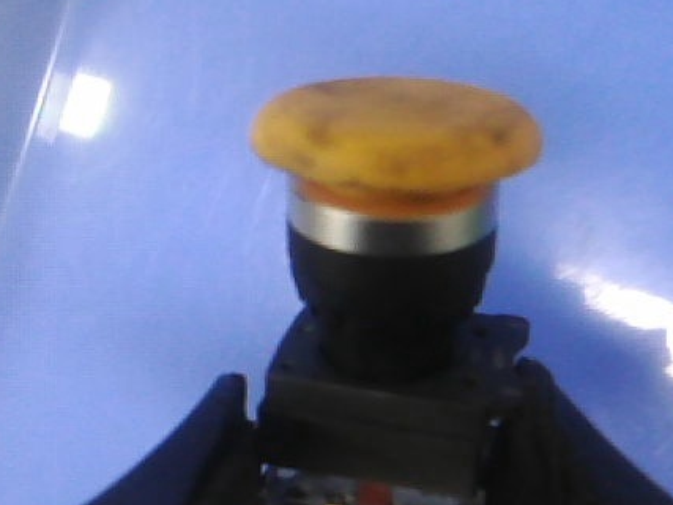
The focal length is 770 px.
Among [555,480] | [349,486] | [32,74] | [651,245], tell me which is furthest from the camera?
[32,74]

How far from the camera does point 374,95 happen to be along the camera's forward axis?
11.1 cm

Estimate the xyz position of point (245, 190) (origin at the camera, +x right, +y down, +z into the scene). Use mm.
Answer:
(-25, -17, 215)

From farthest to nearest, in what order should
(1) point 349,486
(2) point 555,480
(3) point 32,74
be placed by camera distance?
(3) point 32,74, (1) point 349,486, (2) point 555,480

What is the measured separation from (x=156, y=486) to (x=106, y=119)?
0.153 metres

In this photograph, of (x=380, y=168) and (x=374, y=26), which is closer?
(x=380, y=168)

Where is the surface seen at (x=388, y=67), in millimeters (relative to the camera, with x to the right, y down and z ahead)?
(14, -51, 211)

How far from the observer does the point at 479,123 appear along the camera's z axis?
0.102 meters

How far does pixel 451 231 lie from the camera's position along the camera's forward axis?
10.1cm

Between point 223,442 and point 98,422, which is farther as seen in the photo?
point 98,422

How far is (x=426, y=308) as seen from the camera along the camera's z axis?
0.339 feet

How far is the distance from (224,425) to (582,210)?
133mm

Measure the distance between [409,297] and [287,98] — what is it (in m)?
0.033

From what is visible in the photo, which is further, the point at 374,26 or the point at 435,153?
the point at 374,26

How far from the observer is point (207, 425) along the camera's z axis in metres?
0.104

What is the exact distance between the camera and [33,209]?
22.6 cm

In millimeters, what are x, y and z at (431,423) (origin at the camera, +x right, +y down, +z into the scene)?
(13, 23, 104)

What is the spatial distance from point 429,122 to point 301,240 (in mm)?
23

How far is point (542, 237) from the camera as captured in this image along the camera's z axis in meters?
0.206

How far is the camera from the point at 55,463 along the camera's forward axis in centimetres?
23.4

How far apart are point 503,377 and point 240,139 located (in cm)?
12.8

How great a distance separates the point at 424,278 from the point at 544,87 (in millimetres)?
122

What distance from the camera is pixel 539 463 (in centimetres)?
9.7
